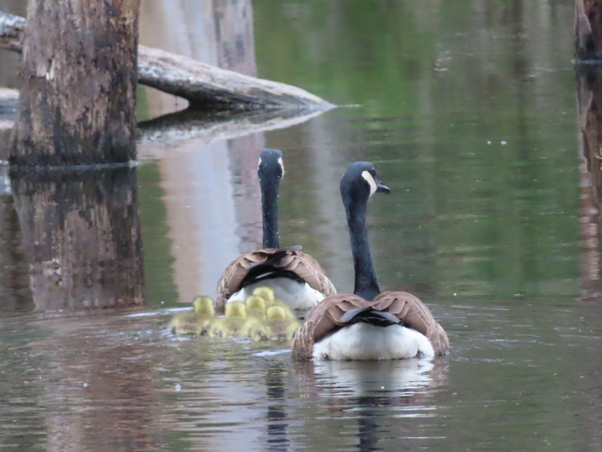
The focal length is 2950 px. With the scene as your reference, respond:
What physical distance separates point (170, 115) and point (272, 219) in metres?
21.5

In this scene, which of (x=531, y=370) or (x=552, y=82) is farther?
(x=552, y=82)

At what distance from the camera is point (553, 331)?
15724 millimetres

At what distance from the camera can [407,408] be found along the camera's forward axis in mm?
12856

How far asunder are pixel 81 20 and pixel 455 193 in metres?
5.24

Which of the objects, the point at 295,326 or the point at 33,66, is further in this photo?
the point at 33,66

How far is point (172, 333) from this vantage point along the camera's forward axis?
16.5 meters

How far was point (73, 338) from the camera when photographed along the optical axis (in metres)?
16.3

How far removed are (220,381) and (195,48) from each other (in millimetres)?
33106

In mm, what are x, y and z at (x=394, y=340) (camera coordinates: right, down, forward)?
(464, 567, 14607)

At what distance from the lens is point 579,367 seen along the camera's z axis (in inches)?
556

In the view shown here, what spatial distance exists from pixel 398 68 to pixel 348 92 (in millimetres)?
4196

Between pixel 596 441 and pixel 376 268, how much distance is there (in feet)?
28.1

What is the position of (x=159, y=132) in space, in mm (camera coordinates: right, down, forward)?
(-1790, -1179, 37318)

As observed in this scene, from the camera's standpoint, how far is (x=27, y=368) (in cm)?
1497

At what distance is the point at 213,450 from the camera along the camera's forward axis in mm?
11731

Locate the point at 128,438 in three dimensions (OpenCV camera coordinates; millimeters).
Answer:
(-720, 885, 12325)

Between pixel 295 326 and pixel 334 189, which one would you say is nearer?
pixel 295 326

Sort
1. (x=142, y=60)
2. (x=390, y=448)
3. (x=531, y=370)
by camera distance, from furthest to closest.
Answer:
(x=142, y=60)
(x=531, y=370)
(x=390, y=448)

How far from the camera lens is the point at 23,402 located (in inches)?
535

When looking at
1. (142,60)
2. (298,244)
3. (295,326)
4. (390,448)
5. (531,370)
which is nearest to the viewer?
(390,448)

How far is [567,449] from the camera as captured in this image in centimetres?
1151

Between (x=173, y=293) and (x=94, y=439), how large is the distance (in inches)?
278
